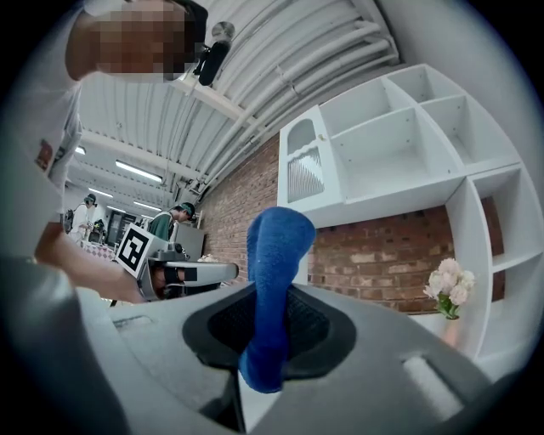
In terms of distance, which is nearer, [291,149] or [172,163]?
[291,149]

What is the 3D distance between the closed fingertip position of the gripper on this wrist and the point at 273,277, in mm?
17

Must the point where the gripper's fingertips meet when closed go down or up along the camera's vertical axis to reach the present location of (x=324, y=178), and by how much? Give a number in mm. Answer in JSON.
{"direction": "up", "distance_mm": 200}

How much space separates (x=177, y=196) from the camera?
333.0 centimetres

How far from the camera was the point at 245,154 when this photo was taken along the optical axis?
1.796m

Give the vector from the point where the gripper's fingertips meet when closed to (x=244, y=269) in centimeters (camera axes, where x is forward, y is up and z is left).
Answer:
(109.0, -46.3, 28.0)

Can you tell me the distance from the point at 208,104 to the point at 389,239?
6.927 ft

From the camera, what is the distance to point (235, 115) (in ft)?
4.396

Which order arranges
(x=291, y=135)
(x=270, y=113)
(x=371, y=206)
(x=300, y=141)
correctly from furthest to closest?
(x=270, y=113), (x=291, y=135), (x=300, y=141), (x=371, y=206)

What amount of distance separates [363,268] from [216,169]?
7.780 feet

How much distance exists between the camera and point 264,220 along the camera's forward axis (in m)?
0.122

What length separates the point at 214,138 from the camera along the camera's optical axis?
6.255 ft

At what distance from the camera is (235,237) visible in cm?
146.6

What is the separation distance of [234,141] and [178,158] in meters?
1.603

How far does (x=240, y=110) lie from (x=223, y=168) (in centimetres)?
98.4

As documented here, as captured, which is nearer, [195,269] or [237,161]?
[195,269]

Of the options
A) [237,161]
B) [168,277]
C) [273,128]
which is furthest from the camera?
[237,161]

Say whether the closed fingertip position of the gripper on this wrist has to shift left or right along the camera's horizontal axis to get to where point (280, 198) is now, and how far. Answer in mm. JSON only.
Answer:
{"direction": "right", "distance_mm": 42}

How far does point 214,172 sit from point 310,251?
84.16 inches

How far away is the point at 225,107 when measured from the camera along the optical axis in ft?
4.046

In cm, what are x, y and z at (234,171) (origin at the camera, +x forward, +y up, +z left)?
(213.5, 81.1, 69.2)

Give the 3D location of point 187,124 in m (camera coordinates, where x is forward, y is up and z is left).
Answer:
(1.578, 1.502, 1.392)

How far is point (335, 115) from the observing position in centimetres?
61.5

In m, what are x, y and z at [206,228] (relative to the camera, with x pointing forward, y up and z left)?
(2.356, -0.229, 1.308)

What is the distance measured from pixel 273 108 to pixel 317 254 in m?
1.440

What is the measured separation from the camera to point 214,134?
181.8cm
